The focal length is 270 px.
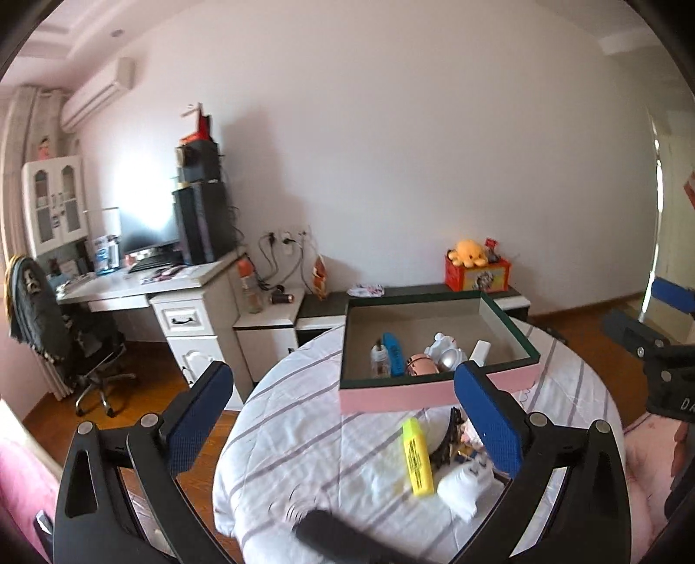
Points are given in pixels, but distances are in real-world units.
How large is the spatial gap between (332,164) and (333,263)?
1.732 feet

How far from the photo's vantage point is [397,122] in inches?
46.13

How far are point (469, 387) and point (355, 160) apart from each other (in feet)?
4.400

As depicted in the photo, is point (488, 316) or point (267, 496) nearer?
point (267, 496)

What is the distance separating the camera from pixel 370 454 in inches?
10.04

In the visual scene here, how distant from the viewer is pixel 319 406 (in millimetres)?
334

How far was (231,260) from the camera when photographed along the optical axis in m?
1.204

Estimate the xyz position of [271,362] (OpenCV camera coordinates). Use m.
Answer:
(-0.340, 0.374, 1.233)

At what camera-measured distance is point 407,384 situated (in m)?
0.298

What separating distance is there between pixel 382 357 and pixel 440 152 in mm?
1271

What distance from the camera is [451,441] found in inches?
9.63

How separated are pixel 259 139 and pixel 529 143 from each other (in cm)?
157.9

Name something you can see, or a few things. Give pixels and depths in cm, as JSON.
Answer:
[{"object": "pink box", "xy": [434, 393], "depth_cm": 30.0}, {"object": "yellow highlighter", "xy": [418, 458], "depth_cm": 22.4}]

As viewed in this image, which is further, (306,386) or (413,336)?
(413,336)

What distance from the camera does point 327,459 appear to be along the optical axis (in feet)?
0.827

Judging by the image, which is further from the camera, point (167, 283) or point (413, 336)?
point (167, 283)

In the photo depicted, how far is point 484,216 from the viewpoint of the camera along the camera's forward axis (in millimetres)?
1322

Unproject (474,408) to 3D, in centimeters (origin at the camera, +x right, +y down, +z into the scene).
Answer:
(5.0, 4.5, 8.3)
